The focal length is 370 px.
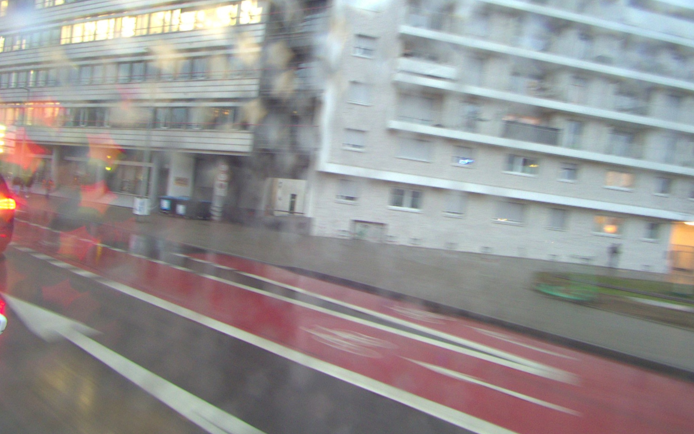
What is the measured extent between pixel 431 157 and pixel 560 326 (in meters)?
17.4

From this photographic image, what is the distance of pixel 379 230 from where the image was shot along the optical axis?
23.0m

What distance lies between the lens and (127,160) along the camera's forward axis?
28989 millimetres

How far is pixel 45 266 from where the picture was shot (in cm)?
695

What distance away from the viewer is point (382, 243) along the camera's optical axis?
23.0 m

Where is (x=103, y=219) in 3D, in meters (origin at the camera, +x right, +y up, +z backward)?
(-12.88, -0.10, -19.46)

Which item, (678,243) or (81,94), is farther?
(81,94)

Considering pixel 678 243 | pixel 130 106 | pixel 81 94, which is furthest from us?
pixel 81 94

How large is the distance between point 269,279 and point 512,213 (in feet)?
67.2

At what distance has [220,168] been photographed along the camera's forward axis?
79.1 ft

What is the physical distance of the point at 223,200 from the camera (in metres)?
24.4

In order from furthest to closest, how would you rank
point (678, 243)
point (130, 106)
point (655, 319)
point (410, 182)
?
point (678, 243) → point (130, 106) → point (410, 182) → point (655, 319)

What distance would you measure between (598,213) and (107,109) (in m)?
36.7

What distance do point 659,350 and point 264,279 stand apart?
24.5 ft

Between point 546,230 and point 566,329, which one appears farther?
point 546,230

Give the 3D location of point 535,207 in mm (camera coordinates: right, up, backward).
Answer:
(12674, 614, -24504)

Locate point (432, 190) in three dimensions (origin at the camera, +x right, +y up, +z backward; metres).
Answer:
(5.52, 1.65, -23.57)

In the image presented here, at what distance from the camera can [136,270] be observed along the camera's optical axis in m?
7.62

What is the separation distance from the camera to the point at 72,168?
31478 mm

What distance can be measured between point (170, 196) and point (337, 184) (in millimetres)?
13137

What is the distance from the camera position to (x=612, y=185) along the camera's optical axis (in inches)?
988

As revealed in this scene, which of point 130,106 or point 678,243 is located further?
point 678,243

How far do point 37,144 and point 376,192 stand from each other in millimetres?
28220
